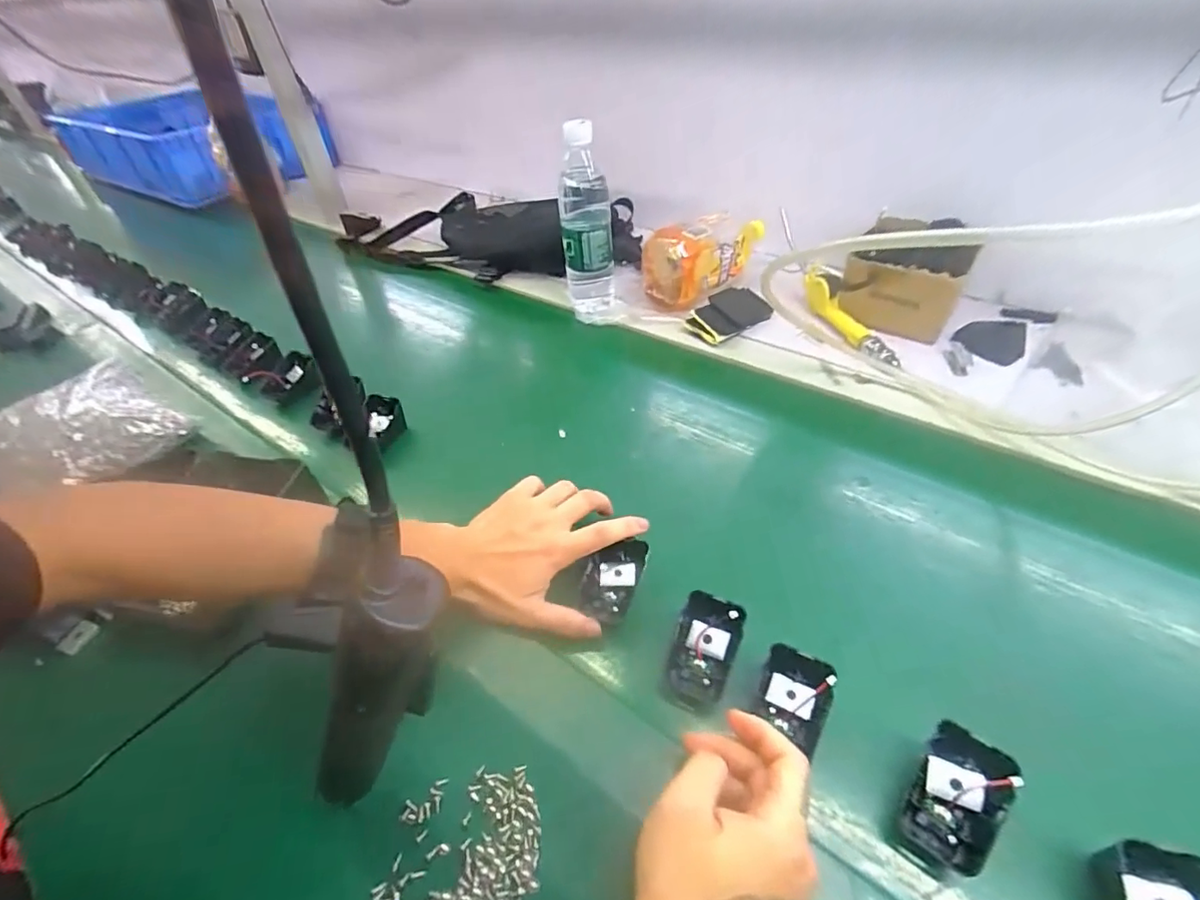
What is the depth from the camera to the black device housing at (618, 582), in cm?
42.5
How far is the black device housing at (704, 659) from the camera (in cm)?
38.3
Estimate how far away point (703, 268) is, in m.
0.694
